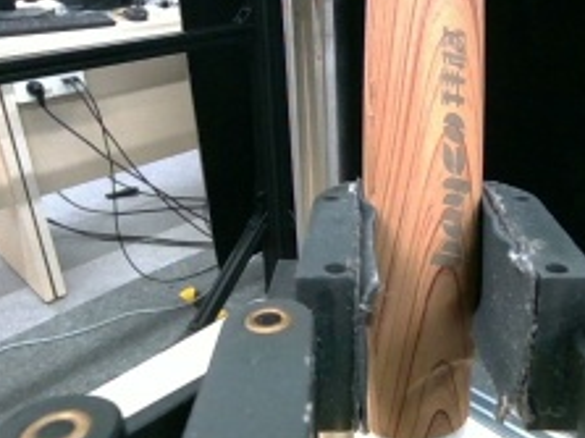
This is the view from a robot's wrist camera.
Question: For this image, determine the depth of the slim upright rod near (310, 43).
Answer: 16.7 centimeters

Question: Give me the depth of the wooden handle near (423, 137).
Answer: 9.7 centimeters

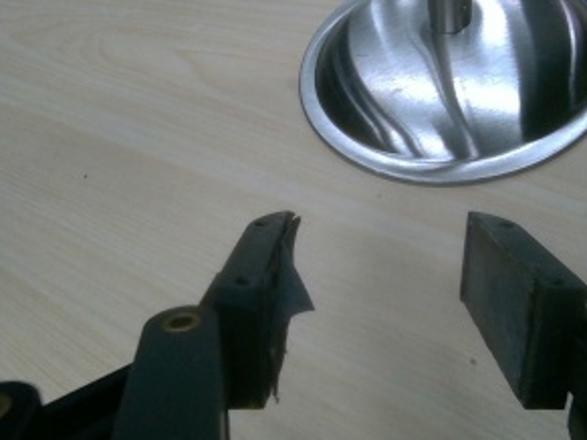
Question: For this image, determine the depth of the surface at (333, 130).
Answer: 20.8 centimeters

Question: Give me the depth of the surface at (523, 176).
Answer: 17.3 centimeters

